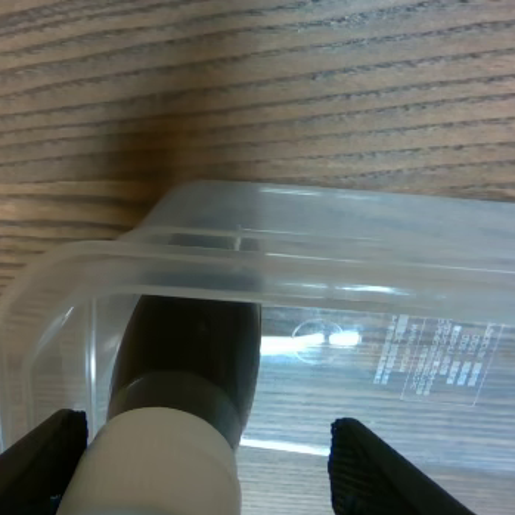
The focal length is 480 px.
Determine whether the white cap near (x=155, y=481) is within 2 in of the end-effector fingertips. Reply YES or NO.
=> YES
